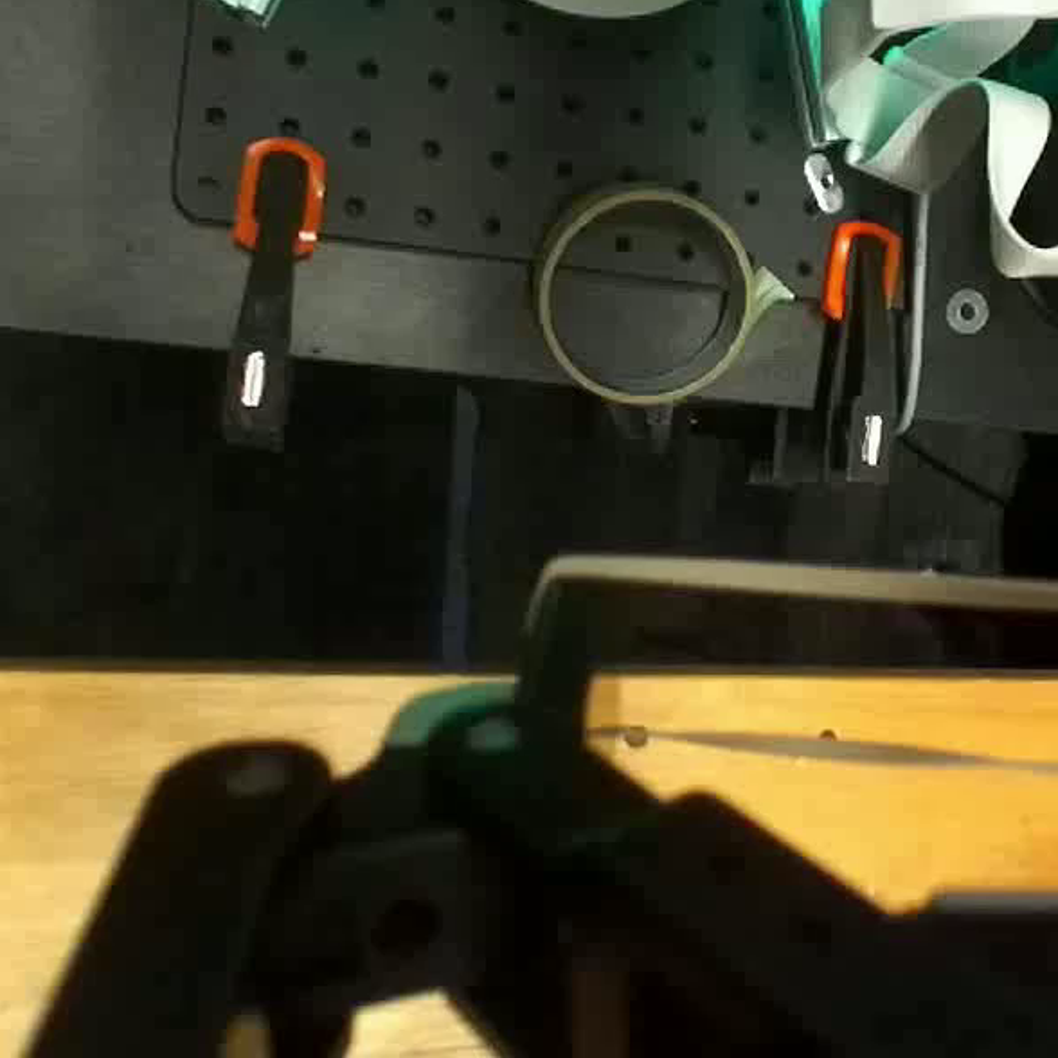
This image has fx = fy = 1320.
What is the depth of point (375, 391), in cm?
142.0
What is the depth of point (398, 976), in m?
0.11
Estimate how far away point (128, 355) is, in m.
1.35
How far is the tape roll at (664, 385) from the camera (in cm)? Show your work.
Real size ≈ 8.4 cm
Opposite edges: (566, 371), (718, 218)
Size in pixels = √((718 − 566)² + (371 − 218)²) = 216 px
Distance = focal length × real size / size in pixels = 1320 × 8.4 / 216 = 51.3 cm
